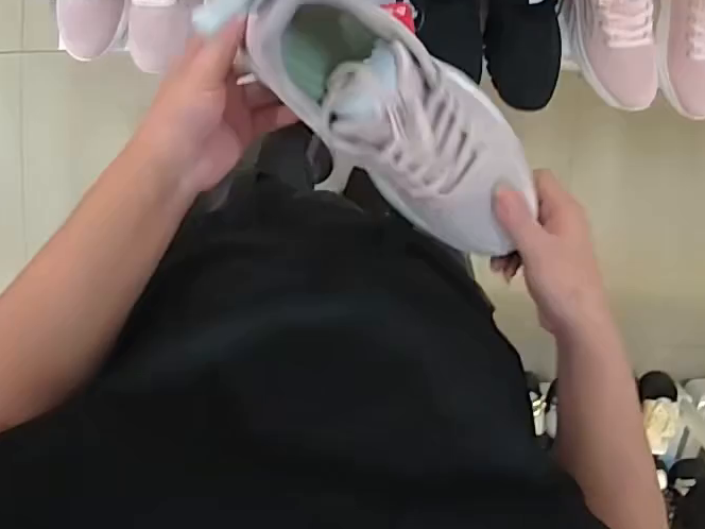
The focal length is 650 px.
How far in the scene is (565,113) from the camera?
1336 mm

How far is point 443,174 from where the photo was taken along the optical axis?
1.242ft

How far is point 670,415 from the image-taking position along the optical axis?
4.425 ft

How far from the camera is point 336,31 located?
0.372 m

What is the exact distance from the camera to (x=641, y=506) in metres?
0.392

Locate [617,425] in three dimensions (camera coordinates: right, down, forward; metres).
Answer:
(0.179, 0.109, 0.402)

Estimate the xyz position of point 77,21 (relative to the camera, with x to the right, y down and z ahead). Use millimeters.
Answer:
(-323, -288, 685)

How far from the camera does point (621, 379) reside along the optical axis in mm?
405

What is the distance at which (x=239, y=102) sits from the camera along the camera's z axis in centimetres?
41.1

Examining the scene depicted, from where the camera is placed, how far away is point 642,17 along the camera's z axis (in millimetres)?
655

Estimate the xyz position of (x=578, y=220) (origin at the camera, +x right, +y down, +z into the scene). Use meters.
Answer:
(0.154, -0.028, 0.423)

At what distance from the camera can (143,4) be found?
2.179ft
